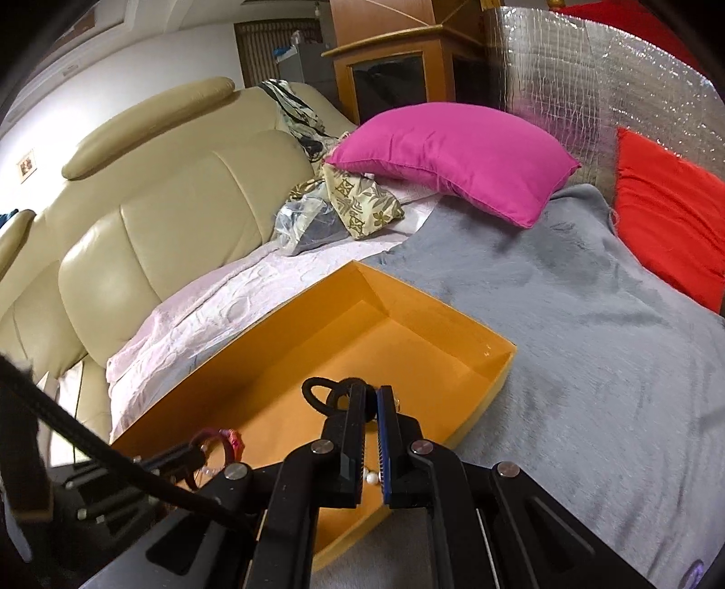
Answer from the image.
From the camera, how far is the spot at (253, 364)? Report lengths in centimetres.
27.6
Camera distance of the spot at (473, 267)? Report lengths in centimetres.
36.9
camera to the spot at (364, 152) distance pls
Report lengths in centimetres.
41.2
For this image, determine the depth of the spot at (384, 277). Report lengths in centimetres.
28.3
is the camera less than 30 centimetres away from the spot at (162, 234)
No.
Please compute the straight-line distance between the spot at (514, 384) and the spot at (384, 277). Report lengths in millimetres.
168
